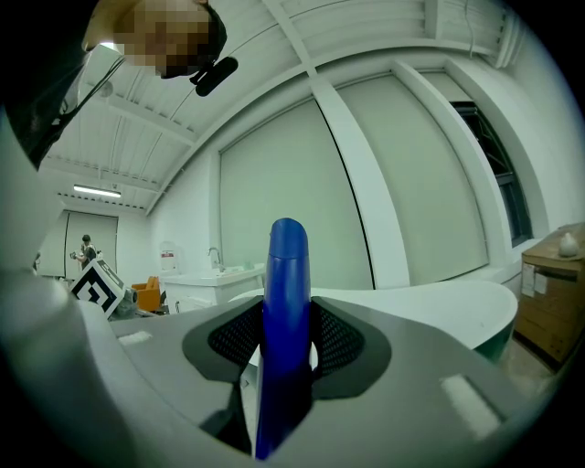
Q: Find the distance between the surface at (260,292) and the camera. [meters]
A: 0.77
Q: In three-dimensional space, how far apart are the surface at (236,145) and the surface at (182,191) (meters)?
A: 1.27
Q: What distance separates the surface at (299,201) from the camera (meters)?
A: 1.18
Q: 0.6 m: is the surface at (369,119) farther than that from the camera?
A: yes
